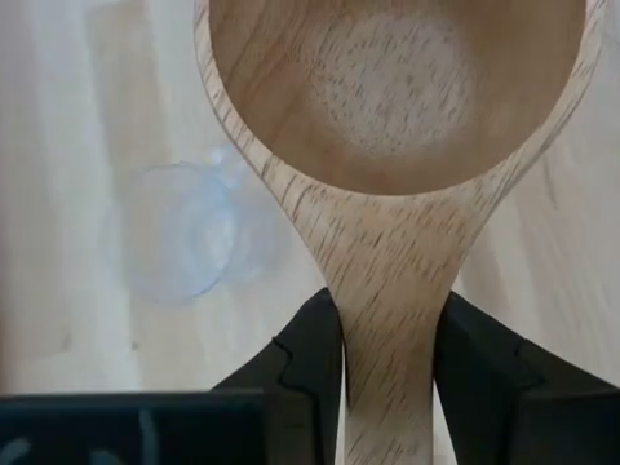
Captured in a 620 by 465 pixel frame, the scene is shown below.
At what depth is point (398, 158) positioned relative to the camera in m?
0.133

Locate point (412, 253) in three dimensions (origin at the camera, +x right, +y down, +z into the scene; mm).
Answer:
(22, 5, 87)

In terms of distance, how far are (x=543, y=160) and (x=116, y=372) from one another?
330 millimetres

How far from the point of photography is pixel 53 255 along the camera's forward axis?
32.0 centimetres

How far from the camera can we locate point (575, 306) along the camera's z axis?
26.0 cm

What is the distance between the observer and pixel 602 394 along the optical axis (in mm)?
40

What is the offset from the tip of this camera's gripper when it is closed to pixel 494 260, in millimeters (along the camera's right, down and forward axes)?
(103, -2, 162)

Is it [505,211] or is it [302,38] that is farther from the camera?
[505,211]

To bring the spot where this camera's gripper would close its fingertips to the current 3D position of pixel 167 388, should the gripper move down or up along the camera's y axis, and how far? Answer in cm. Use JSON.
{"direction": "down", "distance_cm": 8.9}

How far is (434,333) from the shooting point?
0.088m

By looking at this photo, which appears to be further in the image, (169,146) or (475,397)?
(169,146)

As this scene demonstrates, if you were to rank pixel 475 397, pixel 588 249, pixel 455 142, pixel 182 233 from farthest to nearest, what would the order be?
1. pixel 182 233
2. pixel 588 249
3. pixel 455 142
4. pixel 475 397

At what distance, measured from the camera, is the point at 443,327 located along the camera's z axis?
85 mm

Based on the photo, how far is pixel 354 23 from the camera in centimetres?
13.3

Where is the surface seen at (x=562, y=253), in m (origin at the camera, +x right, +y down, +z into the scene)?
(0.168, 0.014, 0.263)

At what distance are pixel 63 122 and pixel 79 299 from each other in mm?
132

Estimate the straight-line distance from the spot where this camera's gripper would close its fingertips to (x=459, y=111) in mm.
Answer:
69

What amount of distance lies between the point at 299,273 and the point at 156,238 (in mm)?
106

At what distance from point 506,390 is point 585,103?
28.4 centimetres

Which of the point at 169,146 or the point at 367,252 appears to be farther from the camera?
the point at 169,146

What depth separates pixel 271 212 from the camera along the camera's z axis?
29.7cm

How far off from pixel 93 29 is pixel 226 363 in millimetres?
267

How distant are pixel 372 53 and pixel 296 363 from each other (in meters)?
0.107

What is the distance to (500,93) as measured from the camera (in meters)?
0.120

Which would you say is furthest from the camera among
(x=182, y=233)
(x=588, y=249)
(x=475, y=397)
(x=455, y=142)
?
(x=182, y=233)

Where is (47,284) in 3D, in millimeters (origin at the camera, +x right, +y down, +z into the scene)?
(-190, 38, 319)

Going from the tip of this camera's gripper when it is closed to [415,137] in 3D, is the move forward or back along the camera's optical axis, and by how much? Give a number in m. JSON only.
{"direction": "forward", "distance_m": 0.026}
